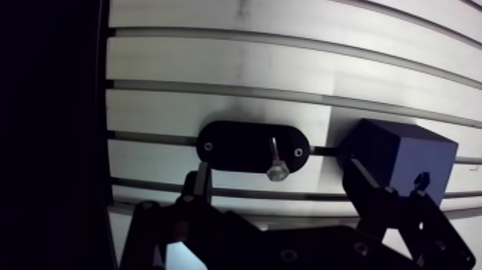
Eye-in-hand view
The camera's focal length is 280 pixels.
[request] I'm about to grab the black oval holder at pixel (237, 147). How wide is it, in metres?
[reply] About 0.04 m
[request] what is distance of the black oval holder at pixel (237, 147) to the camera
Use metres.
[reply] About 0.24 m
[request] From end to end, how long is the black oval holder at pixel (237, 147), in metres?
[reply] About 0.10 m
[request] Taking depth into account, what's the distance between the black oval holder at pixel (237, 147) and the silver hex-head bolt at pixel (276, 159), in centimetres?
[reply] About 4 cm
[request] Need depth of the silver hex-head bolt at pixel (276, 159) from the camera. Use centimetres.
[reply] About 22 cm
